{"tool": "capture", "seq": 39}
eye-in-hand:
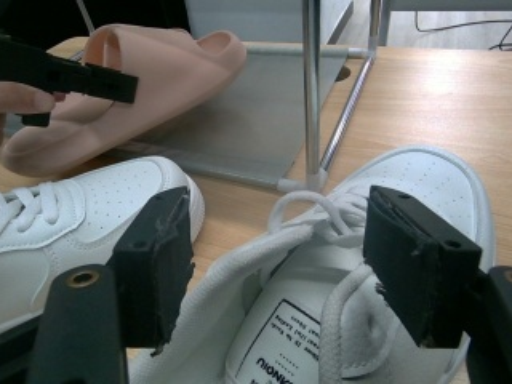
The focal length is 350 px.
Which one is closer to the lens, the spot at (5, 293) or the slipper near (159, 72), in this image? the spot at (5, 293)
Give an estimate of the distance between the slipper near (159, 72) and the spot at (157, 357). 25.6 centimetres
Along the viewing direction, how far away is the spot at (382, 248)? 8.9 centimetres
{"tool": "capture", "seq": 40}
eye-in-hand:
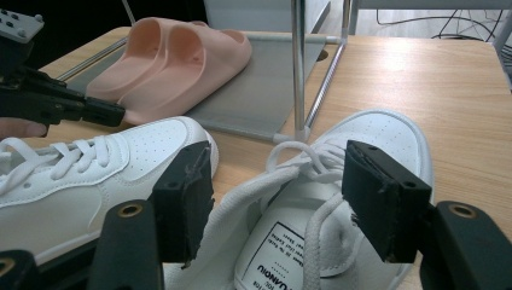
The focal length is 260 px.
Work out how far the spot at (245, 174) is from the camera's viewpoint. 27.1 centimetres
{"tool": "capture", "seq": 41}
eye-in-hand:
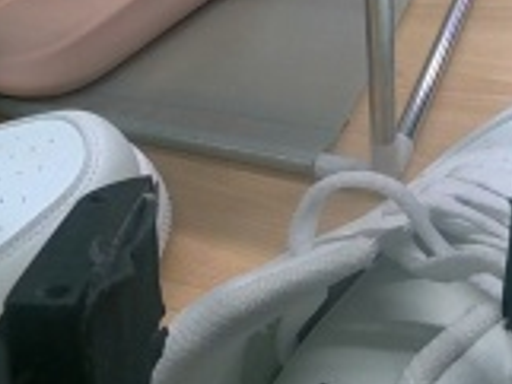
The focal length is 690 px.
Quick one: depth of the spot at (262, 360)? 17.4 centimetres
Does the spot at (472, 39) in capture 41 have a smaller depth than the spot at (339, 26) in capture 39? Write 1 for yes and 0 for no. 1
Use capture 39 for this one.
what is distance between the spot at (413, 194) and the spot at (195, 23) 195.2 centimetres
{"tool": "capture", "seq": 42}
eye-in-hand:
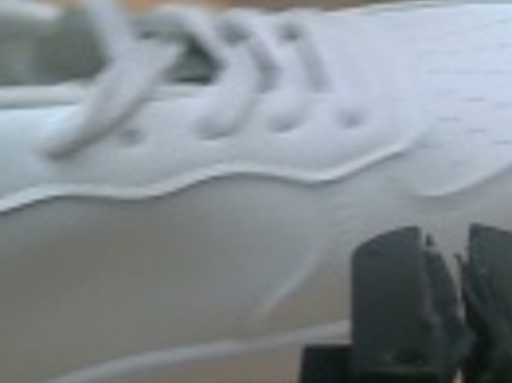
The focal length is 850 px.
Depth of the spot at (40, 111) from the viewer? 16.2 centimetres
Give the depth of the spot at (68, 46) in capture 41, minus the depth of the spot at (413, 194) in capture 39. 16.3 centimetres
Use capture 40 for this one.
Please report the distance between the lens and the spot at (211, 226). 12.5 centimetres
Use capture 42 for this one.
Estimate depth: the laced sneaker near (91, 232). 16.8 centimetres
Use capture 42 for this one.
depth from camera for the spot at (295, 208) 18.0 centimetres
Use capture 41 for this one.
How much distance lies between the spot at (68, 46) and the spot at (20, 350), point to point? 30.5 centimetres
